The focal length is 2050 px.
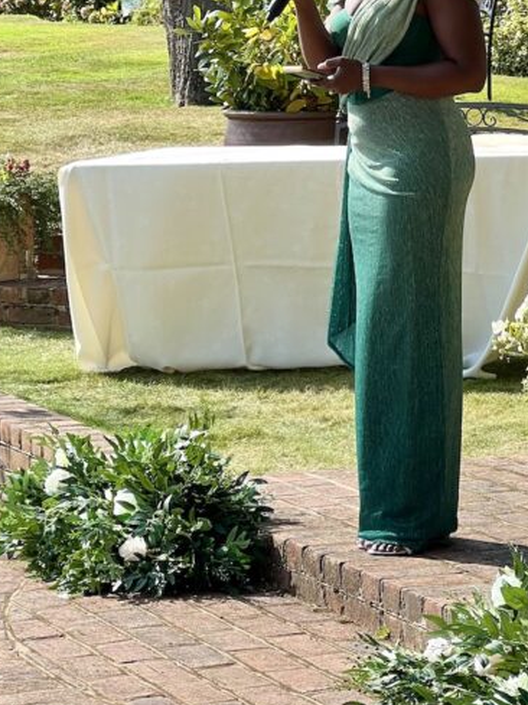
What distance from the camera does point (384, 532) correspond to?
5.43 meters

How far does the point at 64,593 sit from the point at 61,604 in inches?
4.0

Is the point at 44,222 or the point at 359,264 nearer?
the point at 359,264

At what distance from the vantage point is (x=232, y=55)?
341 inches

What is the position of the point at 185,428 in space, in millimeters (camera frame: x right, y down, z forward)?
(-221, 215, 5806)

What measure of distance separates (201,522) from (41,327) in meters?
4.06

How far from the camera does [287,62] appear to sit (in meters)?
8.62

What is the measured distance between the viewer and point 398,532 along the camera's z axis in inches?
213

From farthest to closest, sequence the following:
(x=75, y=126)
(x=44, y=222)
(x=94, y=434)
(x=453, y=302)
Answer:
1. (x=75, y=126)
2. (x=44, y=222)
3. (x=94, y=434)
4. (x=453, y=302)

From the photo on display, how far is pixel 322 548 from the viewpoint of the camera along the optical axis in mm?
5452

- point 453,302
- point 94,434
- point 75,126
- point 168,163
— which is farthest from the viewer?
point 75,126

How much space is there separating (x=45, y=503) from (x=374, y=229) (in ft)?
4.16

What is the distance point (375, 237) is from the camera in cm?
533

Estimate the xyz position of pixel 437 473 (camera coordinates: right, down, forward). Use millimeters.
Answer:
(458, 319, 5415)

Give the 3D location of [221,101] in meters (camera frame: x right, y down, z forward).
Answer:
(-0.19, -1.10, 8.98)

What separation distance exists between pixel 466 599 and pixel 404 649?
1.11ft

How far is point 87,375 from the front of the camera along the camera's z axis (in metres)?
8.42

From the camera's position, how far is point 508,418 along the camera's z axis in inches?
299

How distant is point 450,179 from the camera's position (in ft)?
17.4

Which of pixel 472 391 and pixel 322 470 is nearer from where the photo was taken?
pixel 322 470

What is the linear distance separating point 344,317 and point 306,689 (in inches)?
51.4

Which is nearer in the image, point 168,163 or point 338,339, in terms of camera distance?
point 338,339

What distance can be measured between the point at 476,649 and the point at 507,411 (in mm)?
3559
